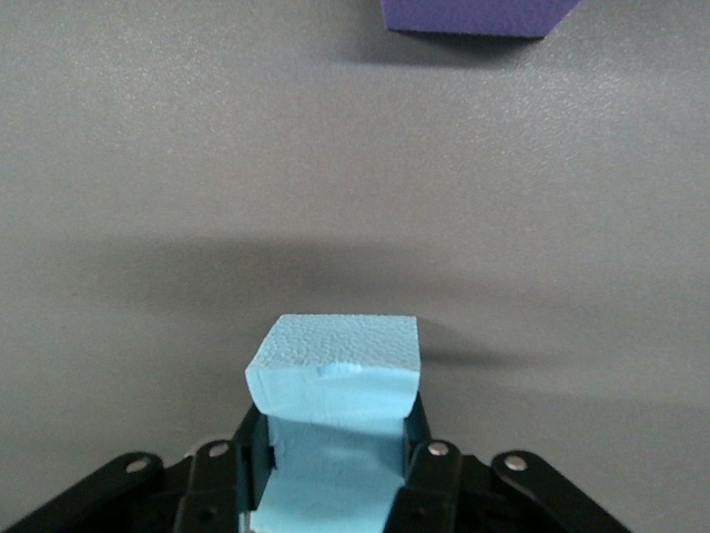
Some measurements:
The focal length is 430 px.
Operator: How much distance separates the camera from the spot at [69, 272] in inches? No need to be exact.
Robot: The depth is 8 inches.
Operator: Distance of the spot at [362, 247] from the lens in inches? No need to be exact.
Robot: The spot at [362, 247] sits about 7 inches away.
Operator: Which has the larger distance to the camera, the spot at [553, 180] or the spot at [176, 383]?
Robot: The spot at [176, 383] lies farther out.
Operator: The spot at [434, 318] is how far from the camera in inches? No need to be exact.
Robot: Roughly 7 inches from the viewpoint.
